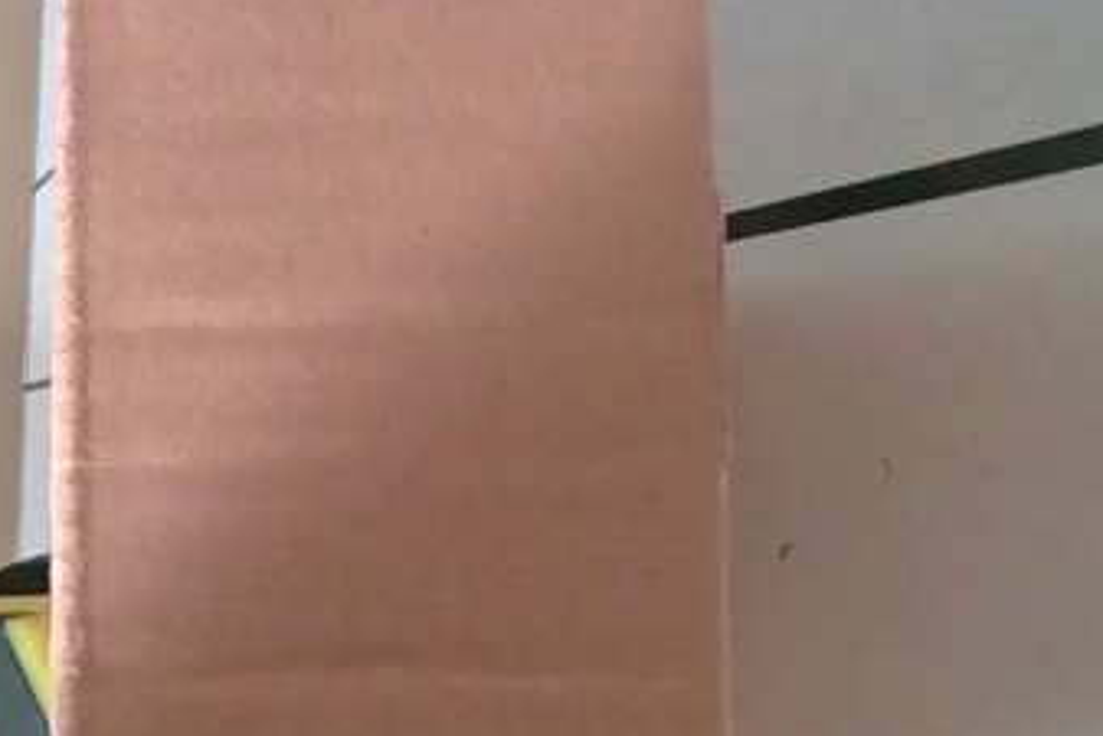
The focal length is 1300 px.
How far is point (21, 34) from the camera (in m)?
0.717
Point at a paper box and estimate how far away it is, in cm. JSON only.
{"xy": [391, 381], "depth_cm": 7.6}
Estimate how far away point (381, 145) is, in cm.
7.7
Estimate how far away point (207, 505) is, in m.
0.076
